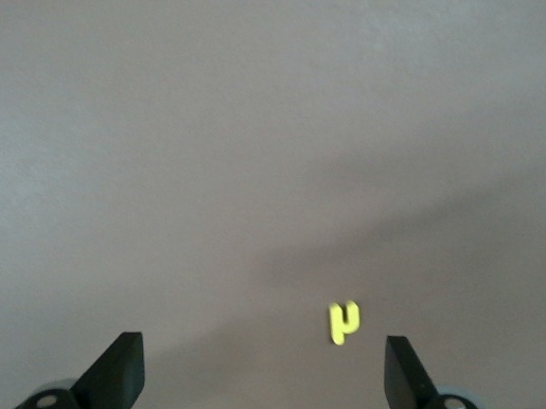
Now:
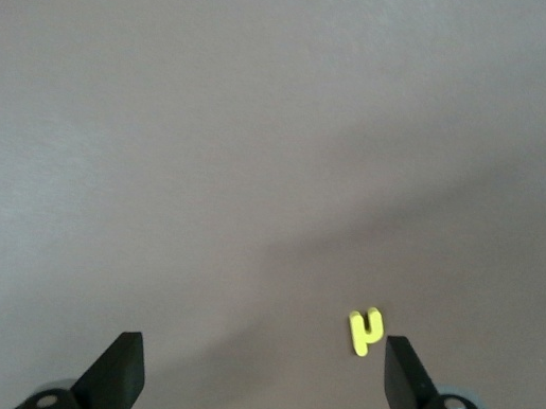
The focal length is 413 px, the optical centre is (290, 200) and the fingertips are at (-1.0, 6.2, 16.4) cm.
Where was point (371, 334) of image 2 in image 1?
[348, 325]
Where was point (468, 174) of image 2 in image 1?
[446, 194]
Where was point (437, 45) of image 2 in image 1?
[422, 72]
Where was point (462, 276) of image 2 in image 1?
[433, 280]
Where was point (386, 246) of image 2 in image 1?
[367, 248]
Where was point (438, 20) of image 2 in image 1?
[424, 51]
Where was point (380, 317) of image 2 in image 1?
[357, 309]
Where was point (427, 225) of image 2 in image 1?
[406, 234]
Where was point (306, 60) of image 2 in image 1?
[307, 76]
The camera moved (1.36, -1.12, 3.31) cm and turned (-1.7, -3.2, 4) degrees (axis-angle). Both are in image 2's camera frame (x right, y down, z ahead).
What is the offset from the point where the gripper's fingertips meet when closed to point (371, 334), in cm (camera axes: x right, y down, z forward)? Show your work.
Same point in image 1: (348, 325)
Lens distortion: small
Without the rotation = (348, 325) rotated by (1.7, 3.2, -4) degrees = (379, 308)
Shift in y = 308 - 334 = -26 px
Pixels from centre = 308 - 200 = 108 px
Depth = (focal length * move down - pixels from centre * move ahead) / shift = (413 * (-1.12) - 108 * 3.31) / (-26) = (-462.56 - 357.48) / (-26) = -820.04 / (-26) = 31.5 cm
Right of the camera = (x - centre x) * depth / focal length = (371 - 290) * 31.5 / 413 = 6.2 cm
Down from the camera = (y - centre y) * depth / focal length = (334 - 200) * 31.5 / 413 = 10.2 cm
From the fingertips = (right, down, depth) - fingertips = (6.2, 10.2, 31.5) - (-1.0, 6.2, 16.4) = (7.2, 4.0, 15.1) cm
Between the fingers? no
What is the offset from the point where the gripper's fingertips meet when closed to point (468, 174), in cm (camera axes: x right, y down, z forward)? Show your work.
Same point in image 1: (446, 194)
Lens distortion: small
Without the rotation = (446, 194) rotated by (1.7, 3.2, -4) degrees = (472, 170)
Shift in x = 472 - 468 = 4 px, too small to triangulate
Depth ~ 31.6 cm
Right of the camera = (x - centre x) * depth / focal length = (468 - 290) * 31.6 / 413 = 13.6 cm
Down from the camera = (y - centre y) * depth / focal length = (174 - 200) * 31.6 / 413 = -2.0 cm
From the fingertips = (right, down, depth) - fingertips = (13.6, -2.0, 31.6) - (-1.0, 6.2, 16.4) = (14.6, -8.2, 15.2) cm
Between the fingers? no
